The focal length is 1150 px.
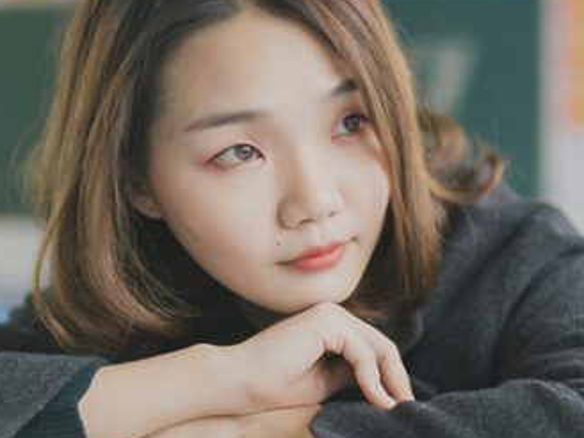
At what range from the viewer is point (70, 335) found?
3.66ft

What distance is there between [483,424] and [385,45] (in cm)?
39

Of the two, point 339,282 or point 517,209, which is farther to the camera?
point 517,209

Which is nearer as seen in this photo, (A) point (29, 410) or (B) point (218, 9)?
(A) point (29, 410)

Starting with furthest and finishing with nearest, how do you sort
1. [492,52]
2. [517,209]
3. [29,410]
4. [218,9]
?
1. [492,52]
2. [517,209]
3. [218,9]
4. [29,410]

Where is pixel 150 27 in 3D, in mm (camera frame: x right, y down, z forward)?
(-126, -171, 1029)

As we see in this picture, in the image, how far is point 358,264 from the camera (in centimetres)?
102

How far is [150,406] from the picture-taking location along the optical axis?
0.91 m

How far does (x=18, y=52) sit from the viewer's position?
507 centimetres

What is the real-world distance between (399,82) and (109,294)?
34cm

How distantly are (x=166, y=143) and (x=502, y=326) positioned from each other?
14.0 inches

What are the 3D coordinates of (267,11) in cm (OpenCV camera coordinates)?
(-2, -18, 100)

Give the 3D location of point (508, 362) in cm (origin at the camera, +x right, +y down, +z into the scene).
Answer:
(20, 13, 104)

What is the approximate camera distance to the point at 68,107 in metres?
1.11

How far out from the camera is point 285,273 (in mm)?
988

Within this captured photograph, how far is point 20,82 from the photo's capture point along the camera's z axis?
16.6 ft

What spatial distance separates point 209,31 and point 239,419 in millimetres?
336

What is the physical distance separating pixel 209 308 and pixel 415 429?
0.45 meters

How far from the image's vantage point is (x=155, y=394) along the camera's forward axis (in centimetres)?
91

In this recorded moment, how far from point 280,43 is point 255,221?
0.15 m

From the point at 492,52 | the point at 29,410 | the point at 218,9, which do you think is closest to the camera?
the point at 29,410

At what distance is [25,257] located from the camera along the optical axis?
505 cm
